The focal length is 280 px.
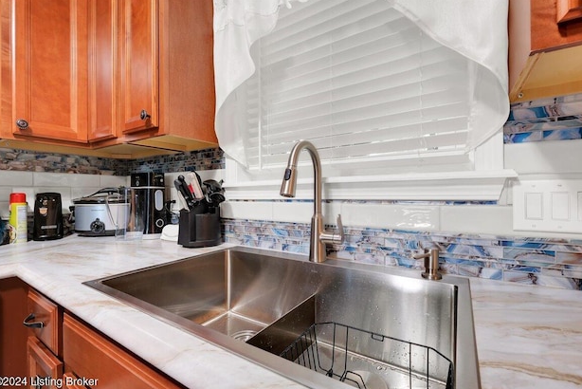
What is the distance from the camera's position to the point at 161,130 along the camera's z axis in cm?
114

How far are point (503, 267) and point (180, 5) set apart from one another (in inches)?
57.8

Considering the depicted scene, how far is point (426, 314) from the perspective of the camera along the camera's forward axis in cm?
70

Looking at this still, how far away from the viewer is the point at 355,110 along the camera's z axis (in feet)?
3.33

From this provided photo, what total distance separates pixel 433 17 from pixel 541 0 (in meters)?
0.31

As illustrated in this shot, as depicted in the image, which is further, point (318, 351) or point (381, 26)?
point (381, 26)

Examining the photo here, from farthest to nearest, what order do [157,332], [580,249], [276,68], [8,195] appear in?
[8,195], [276,68], [580,249], [157,332]

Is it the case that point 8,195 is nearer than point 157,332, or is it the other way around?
point 157,332

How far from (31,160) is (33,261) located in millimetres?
857

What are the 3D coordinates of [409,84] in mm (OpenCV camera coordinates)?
(383, -354, 917)

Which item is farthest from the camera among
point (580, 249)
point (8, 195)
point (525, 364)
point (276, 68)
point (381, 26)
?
point (8, 195)

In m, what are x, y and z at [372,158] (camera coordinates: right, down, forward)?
(0.28, -0.12, 0.98)

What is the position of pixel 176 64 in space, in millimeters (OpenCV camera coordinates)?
(-463, -529, 1167)

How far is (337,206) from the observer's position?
1.01m

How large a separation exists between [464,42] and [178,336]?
2.80 ft

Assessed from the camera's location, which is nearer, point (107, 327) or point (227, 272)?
point (107, 327)

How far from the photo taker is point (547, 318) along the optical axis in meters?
0.53

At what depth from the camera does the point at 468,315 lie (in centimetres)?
54

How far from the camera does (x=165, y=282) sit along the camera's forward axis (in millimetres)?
910

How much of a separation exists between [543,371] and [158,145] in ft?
4.84

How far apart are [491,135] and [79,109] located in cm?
172

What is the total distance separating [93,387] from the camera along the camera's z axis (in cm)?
60

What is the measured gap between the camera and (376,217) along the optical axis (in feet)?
3.03
